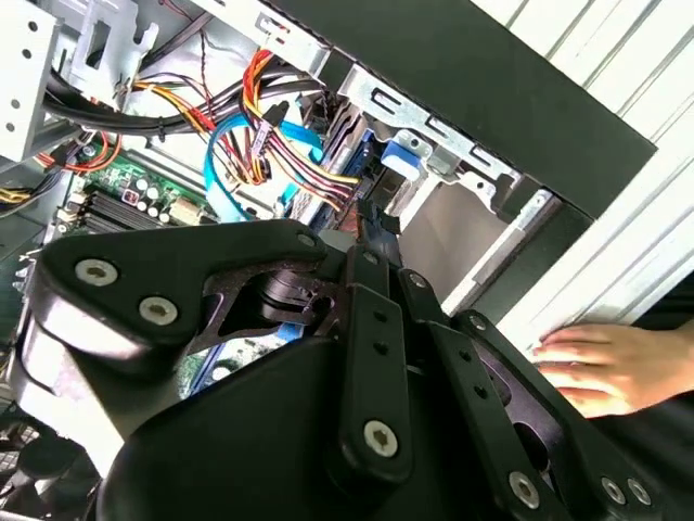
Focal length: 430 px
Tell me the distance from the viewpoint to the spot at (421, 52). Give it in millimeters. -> 150
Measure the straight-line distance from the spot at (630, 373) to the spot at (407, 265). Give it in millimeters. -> 265
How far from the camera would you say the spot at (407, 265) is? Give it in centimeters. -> 32.9
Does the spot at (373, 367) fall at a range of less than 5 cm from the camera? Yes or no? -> no
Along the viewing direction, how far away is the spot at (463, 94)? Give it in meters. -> 0.157
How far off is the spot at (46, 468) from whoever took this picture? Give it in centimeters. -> 33.3
